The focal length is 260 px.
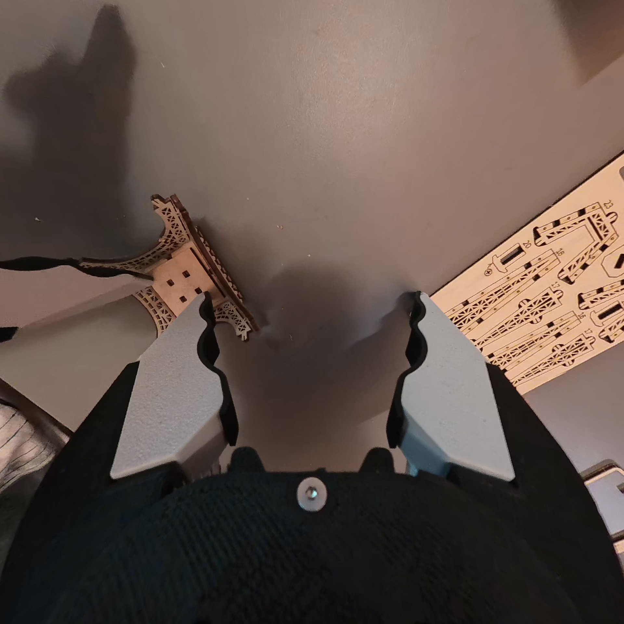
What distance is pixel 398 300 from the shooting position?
0.15 m

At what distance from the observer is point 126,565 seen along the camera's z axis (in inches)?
1.62

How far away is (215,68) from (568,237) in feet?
0.61

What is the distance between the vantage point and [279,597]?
0.126 ft

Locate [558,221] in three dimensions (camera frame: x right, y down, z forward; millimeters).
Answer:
(121, -45, 128)

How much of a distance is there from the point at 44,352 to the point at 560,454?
27.5cm

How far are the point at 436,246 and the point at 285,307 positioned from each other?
0.296ft

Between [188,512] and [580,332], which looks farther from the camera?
[580,332]

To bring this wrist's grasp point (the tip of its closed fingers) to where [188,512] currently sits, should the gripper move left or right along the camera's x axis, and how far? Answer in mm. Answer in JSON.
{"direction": "left", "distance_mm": 22}

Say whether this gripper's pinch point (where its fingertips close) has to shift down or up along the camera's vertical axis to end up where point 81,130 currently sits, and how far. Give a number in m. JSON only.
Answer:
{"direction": "up", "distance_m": 0.076}

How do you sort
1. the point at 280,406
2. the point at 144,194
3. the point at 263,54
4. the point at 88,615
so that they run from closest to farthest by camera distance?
the point at 88,615 → the point at 263,54 → the point at 144,194 → the point at 280,406

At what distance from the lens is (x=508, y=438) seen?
0.06 m

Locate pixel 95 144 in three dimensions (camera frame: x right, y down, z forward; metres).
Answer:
(-0.109, -0.085, 0.132)

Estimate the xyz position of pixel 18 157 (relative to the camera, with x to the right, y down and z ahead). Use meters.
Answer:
(-0.154, -0.081, 0.137)

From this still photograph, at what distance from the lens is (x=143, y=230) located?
147 millimetres

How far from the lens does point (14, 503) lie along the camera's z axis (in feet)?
0.82

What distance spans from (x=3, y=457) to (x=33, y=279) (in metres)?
0.26

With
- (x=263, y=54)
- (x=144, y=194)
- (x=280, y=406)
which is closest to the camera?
(x=263, y=54)

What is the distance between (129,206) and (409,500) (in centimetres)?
17.7

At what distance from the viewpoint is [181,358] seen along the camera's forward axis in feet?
0.28

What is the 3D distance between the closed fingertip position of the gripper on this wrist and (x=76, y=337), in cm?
16.5

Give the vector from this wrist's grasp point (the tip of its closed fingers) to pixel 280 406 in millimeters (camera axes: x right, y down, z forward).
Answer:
(-23, 82, 35)

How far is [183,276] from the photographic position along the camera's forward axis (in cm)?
14.4

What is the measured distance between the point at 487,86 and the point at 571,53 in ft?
0.10

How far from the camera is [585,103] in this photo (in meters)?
0.11

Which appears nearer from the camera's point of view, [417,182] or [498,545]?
[498,545]

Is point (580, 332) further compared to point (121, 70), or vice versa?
point (580, 332)
